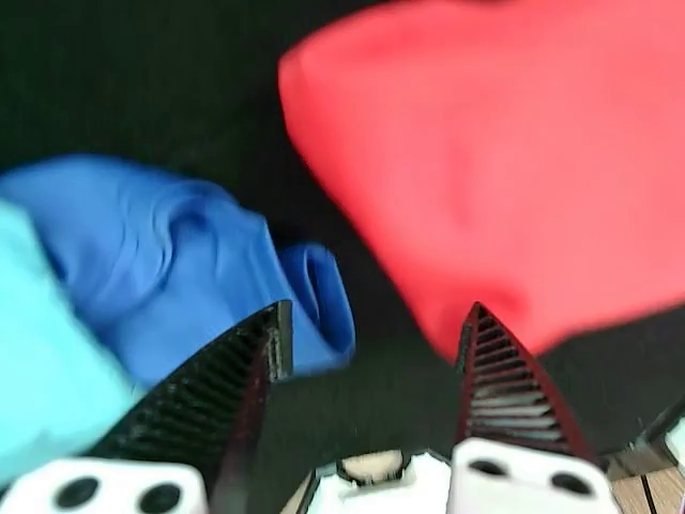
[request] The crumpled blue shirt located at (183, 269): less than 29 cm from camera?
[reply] Yes
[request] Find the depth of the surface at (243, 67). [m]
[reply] Approximately 0.150 m
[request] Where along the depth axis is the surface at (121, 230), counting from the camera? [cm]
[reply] Approximately 16.3 cm
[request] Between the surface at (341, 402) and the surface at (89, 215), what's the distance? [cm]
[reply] Approximately 12.6 cm
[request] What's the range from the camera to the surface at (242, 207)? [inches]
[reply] Approximately 6.7 in
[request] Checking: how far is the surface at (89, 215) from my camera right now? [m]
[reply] Approximately 0.160 m
